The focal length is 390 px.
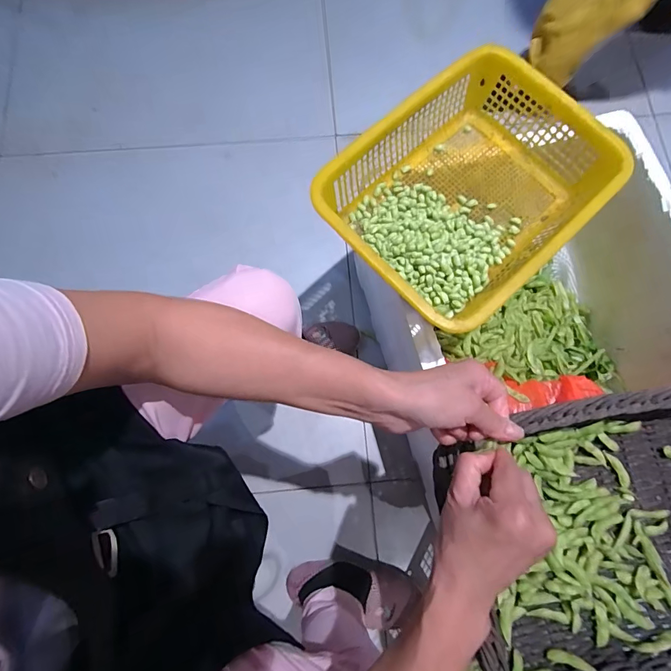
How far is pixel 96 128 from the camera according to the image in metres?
1.248

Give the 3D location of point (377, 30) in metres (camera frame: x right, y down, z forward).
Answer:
(0.143, -1.041, 1.337)

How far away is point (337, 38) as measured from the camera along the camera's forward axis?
1.349 m

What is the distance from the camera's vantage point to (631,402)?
0.416 meters

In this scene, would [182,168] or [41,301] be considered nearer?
[41,301]

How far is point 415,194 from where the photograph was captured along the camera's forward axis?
567mm

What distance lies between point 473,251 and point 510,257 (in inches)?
2.24

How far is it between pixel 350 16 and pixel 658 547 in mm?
1638

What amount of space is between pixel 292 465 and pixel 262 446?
2.79 inches

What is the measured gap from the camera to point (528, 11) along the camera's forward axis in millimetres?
1207

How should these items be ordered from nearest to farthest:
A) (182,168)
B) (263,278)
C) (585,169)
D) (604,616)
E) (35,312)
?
(35,312)
(263,278)
(604,616)
(585,169)
(182,168)

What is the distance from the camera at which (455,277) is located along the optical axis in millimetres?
511

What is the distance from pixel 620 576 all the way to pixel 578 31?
38.48 inches

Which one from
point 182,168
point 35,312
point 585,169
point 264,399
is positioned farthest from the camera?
point 182,168

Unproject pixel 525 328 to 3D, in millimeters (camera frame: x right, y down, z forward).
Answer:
(340, -13, 701)

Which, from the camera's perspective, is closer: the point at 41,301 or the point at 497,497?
the point at 41,301

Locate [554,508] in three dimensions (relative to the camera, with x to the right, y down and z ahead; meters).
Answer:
(0.256, 0.202, 0.458)

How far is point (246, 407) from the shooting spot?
2.593 feet

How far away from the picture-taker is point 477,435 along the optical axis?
1.093 feet

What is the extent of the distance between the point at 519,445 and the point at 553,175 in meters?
0.402

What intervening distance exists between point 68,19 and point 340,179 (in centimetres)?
111.8

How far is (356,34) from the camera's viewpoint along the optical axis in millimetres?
1343

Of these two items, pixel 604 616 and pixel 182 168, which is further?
pixel 182 168
